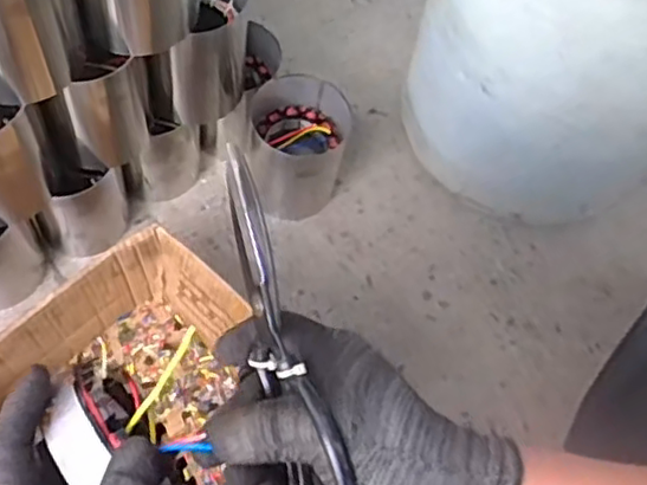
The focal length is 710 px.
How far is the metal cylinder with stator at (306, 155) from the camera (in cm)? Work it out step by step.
Endpoints: (294, 74), (294, 220)
Actual span ≈ 19.3 cm
Span in pixels = 220 - 74 = 146 px
Depth = focal length × actual span / span in pixels = 710 × 19.3 / 146 = 93.9 cm
